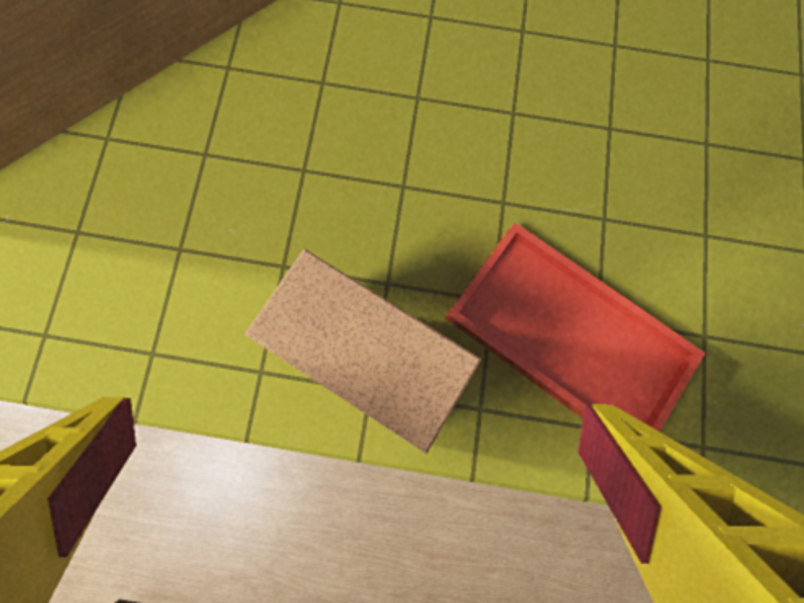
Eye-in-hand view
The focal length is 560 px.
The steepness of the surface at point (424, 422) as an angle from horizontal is 0°.
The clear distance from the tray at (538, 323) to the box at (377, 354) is 2 centimetres.
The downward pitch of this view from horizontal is 78°.
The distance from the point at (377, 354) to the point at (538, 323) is 12 centimetres.
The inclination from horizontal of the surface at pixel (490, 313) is 0°.
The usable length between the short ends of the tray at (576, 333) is 9 centimetres.
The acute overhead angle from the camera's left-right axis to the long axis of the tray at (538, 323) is 36°.
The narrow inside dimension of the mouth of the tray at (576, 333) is 5 centimetres.
